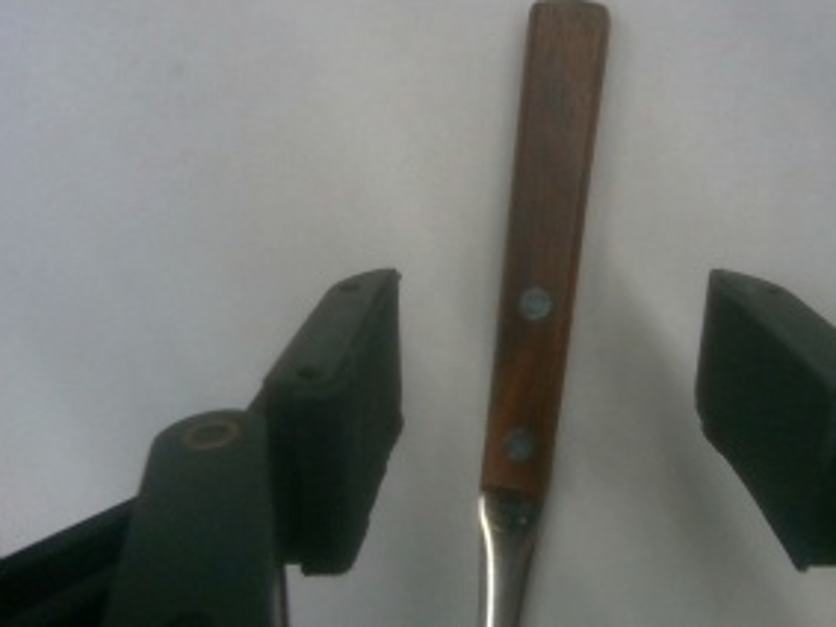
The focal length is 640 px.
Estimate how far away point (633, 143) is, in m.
0.135
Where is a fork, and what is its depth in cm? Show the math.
Pixel: (542, 255)
Edge pixels: (499, 309), (572, 317)
Apparent size = √((572 − 499)² + (317 − 309)²) = 73 px
Physical size ≈ 1.4 cm
Depth = focal length × physical size ÷ apparent size = 640 × 1.4 ÷ 73 = 12.3 cm
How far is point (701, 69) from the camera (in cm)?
13.4
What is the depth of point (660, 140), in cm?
13.4
